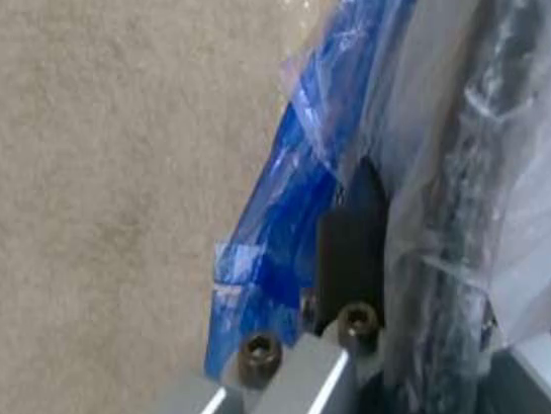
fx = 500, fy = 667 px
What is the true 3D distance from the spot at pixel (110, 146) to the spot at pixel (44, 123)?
I'd say 4.6 cm.
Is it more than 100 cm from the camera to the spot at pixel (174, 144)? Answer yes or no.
no
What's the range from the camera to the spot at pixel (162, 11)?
About 42.9 cm from the camera.
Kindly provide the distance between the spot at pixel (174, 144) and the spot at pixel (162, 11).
Approximately 8.5 cm.
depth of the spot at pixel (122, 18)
I'd estimate 41.5 cm.
